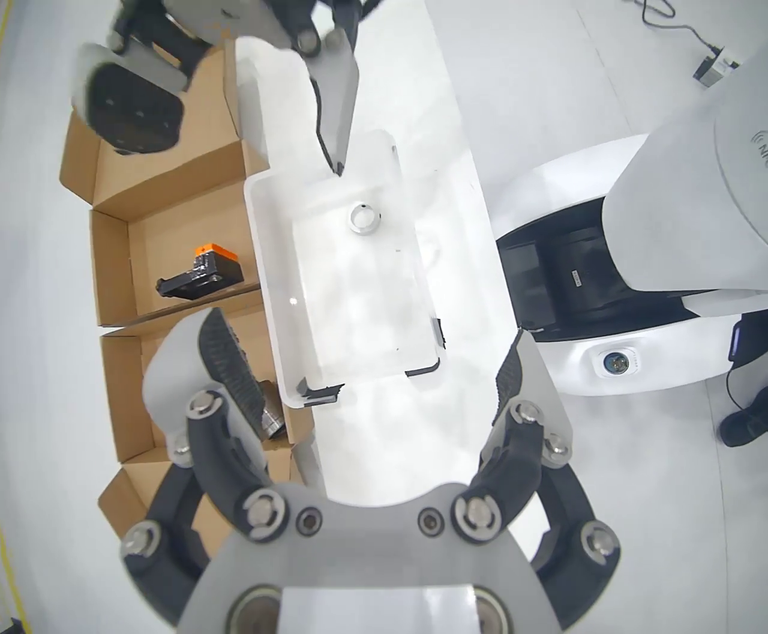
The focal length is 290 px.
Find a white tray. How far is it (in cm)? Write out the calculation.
Location: (348, 302)
Edge pixels: (312, 164), (364, 378)
Apparent size = sqrt((364 - 312)^2 + (378 - 164)^2) = 220 px
Actual size: about 29.8 cm
Distance from the camera = focal length * actual size / apparent size = 290 * 29.8 / 220 = 39.3 cm
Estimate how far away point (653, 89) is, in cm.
88.2
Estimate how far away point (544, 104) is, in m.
0.957
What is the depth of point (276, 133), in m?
0.460
